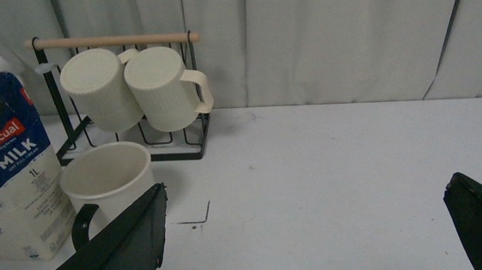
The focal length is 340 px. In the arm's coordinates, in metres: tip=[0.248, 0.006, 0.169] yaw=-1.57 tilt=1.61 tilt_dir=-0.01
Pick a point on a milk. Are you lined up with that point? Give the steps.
Milk: pixel (19, 172)
Going straight down, the gripper lands: below the image
Error right in the image: about -0.252 m
Error up in the image: about 0.186 m
Image right, in the arm's axes = (cos(yaw), sin(yaw)) = (cos(-1.57), sin(-1.57)) = (0.001, -1.000)
Image up, in the arm's axes = (-sin(yaw), cos(yaw)) = (1.000, 0.001)
Move = error right * image right + error up * image up = -0.252 * (0.001, -1.000) + 0.186 * (1.000, 0.001) = (0.186, 0.252) m
Target = tip + move = (0.248, 0.006) + (0.186, 0.252) = (0.434, 0.258) m
Distance to move = sqrt(0.186^2 + 0.252^2) = 0.313 m
Lined up (within 0.02 m)? 0.313 >= 0.02, so no
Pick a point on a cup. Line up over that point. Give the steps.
Cup: pixel (109, 172)
Going straight down, the gripper lands: below the image
Error right in the image: about -0.207 m
Error up in the image: about 0.261 m
Image right, in the arm's axes = (cos(yaw), sin(yaw)) = (cos(-1.57), sin(-1.57)) = (0.001, -1.000)
Image up, in the arm's axes = (-sin(yaw), cos(yaw)) = (1.000, 0.001)
Move = error right * image right + error up * image up = -0.207 * (0.001, -1.000) + 0.261 * (1.000, 0.001) = (0.261, 0.207) m
Target = tip + move = (0.248, 0.006) + (0.261, 0.207) = (0.509, 0.213) m
Distance to move = sqrt(0.261^2 + 0.207^2) = 0.333 m
Lined up to begin with (within 0.02 m)? 0.333 >= 0.02, so no
